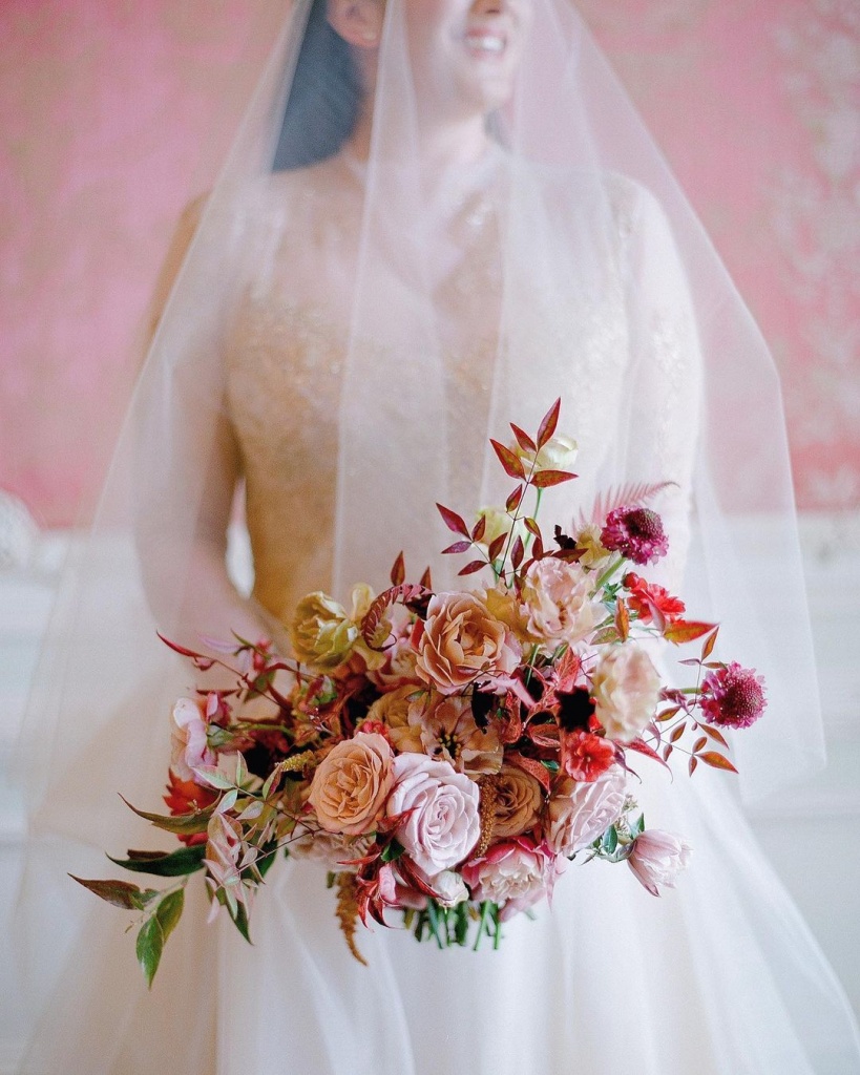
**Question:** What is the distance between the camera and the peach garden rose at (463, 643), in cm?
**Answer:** I'd estimate 84.0 cm.

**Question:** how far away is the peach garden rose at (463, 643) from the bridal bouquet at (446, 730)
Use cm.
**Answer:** Roughly 6.4 cm.

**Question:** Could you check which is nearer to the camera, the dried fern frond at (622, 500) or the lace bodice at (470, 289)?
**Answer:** It looks like the dried fern frond is nearer.

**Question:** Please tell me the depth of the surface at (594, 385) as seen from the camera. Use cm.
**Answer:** 113.4 cm, roughly.

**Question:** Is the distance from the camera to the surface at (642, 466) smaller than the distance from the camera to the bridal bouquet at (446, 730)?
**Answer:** No.

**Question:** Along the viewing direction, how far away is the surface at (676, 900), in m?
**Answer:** The camera is 1.112 m from the surface at (676, 900).

